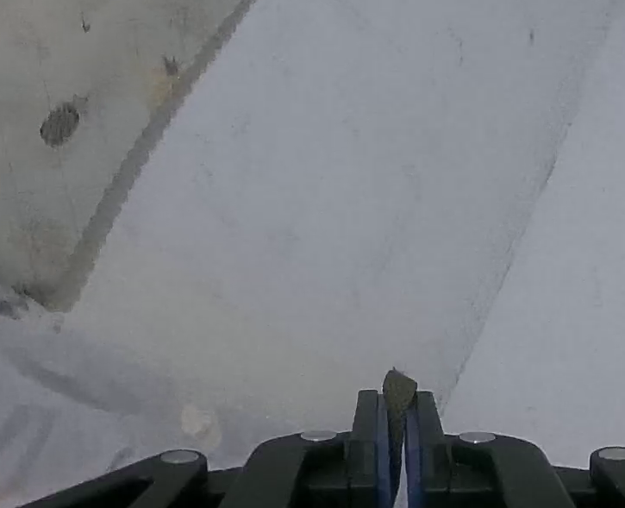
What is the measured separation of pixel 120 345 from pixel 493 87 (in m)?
1.286

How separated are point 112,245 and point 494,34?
1.290 m

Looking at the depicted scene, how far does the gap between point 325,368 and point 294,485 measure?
58.94 inches

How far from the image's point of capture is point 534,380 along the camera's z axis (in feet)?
5.176

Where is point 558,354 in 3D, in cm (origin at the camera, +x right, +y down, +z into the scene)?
(62.2, 26.0, 155.8)

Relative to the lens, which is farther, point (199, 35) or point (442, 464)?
point (199, 35)

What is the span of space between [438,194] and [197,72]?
0.734 metres

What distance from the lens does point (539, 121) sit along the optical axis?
194.9 centimetres

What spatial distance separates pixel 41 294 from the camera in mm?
1202

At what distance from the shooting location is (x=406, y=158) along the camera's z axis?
5.547 ft

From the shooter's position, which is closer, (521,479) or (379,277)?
(521,479)

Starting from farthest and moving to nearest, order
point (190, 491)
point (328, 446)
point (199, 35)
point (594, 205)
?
point (594, 205), point (199, 35), point (328, 446), point (190, 491)

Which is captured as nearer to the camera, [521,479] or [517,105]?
[521,479]

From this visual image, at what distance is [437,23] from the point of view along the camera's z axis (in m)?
1.748

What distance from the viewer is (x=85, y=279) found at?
4.218ft

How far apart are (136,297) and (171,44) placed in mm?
550

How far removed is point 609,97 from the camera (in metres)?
1.930

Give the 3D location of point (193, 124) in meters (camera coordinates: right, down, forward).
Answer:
(-0.268, -0.284, 1.410)

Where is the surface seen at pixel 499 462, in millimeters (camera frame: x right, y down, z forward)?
(29, 33, 95)

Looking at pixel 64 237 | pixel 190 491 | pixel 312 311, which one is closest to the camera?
pixel 190 491

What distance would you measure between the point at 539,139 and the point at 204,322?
3.960ft

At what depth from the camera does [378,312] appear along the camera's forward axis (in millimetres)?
1646

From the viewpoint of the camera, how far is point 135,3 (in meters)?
1.316
